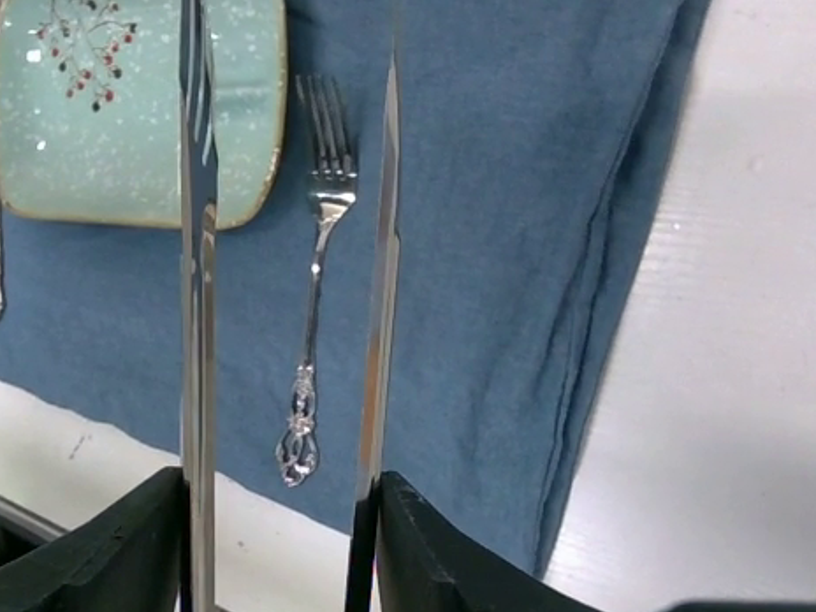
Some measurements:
Suppose the blue cloth at pixel (546, 83) gets bumped leftward in the photo. Does that move it toward the centre?
Answer: yes
For someone being photographed and looking back at this camera, is the blue cloth at pixel (546, 83) on their right or left?
Answer: left
